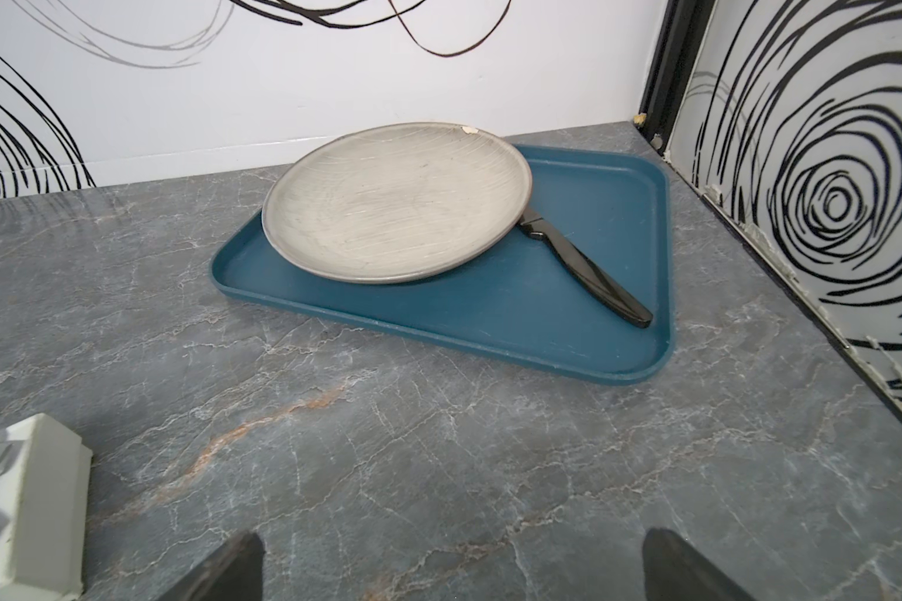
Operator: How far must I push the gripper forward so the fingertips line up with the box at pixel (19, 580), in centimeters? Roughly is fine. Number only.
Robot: 3
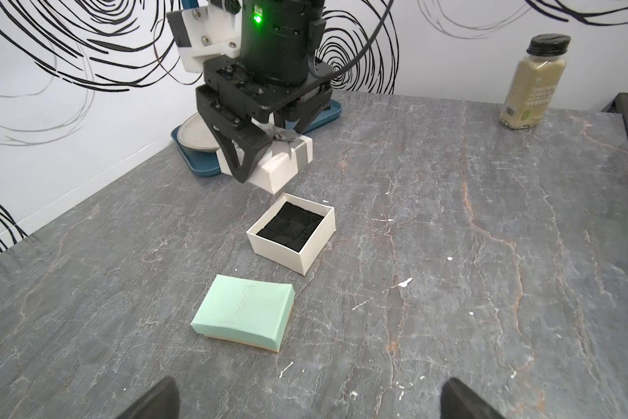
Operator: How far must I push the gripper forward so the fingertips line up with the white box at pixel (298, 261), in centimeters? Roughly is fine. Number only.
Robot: 18
